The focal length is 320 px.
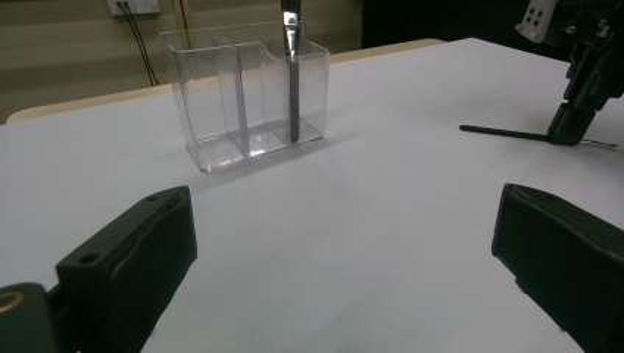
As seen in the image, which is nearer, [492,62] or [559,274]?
[559,274]

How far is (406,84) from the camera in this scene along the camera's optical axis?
45.1 cm

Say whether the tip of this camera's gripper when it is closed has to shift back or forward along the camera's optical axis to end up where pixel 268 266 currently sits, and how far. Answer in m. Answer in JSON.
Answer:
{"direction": "forward", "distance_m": 0.084}

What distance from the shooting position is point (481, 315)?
6.86 inches

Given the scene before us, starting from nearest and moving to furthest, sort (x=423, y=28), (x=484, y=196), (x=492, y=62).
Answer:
1. (x=484, y=196)
2. (x=492, y=62)
3. (x=423, y=28)

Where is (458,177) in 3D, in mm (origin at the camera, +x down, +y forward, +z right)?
(1, 277, 127)

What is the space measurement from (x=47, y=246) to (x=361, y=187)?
0.22 metres

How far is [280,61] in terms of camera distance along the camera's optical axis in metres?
0.25

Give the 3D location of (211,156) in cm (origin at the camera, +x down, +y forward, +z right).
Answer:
(-1.7, 26.5, -8.4)

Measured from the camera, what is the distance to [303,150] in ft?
1.00

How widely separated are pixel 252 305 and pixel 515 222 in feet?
0.46

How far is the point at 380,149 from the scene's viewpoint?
31.1 centimetres

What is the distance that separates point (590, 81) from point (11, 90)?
1543 millimetres

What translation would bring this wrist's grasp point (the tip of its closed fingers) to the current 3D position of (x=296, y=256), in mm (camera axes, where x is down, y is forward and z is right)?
(44, 91, -20)

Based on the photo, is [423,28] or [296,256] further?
[423,28]

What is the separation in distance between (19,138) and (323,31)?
167.4 cm

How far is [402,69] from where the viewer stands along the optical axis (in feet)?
1.64

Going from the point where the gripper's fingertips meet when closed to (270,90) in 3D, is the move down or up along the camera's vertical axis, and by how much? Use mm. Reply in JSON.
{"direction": "up", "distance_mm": 78}

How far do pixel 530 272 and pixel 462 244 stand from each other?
14.6 centimetres

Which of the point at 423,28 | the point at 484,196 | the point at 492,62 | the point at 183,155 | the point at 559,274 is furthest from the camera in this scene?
the point at 423,28

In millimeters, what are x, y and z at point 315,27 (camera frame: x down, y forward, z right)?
(-806, 1716, 17)

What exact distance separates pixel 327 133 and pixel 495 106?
0.739 ft

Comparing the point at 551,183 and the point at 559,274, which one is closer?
the point at 559,274

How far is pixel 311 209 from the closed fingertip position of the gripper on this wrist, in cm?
12.8

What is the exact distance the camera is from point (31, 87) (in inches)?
44.35

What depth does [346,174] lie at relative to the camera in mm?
277

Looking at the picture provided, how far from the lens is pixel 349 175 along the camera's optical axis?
27.5 cm
